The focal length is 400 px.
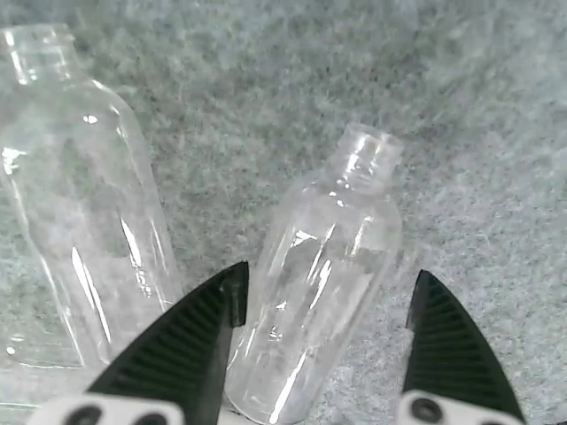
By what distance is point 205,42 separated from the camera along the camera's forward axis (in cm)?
12.8

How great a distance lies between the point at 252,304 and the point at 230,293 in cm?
6.2

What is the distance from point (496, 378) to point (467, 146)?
8.2 centimetres

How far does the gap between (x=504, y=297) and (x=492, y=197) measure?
1.94 inches

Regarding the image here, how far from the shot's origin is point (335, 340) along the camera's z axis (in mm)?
186

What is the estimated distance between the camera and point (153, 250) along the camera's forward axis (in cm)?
16.7

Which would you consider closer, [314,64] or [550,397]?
[314,64]

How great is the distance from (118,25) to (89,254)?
0.093 m

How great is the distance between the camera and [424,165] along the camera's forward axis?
14.3cm

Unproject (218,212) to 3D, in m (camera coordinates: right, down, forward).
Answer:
(-0.024, 0.001, 0.157)

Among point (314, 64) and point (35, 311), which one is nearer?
point (314, 64)

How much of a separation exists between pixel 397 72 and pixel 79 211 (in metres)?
0.129

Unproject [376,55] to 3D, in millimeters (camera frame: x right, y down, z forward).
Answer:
(30, -49, 127)

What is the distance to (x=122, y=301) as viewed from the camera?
7.14 inches

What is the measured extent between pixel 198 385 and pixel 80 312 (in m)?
0.126

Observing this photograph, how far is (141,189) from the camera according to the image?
154 mm

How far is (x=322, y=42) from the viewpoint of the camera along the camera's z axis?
12.6cm

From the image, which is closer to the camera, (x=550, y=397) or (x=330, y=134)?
(x=330, y=134)

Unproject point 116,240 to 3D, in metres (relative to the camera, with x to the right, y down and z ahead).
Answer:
(-0.067, 0.012, 0.166)

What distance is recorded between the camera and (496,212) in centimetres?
15.0

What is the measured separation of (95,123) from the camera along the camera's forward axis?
14.3 centimetres
